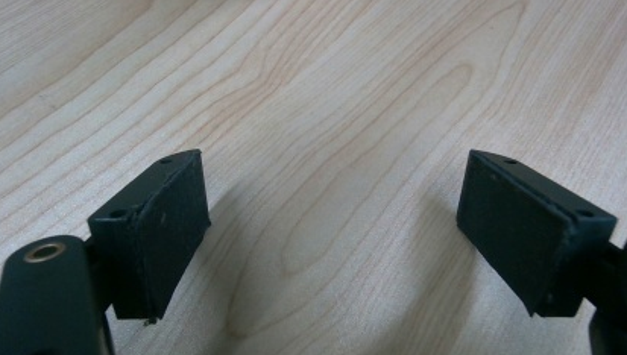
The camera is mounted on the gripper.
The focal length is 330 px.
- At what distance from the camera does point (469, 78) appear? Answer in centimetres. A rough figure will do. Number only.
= 13
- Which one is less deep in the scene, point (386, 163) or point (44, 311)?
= point (44, 311)
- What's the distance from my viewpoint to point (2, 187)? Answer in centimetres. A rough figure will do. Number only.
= 11
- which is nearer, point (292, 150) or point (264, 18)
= point (292, 150)
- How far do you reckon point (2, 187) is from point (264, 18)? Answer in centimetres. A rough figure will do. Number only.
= 11
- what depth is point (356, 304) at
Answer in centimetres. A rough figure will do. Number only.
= 9
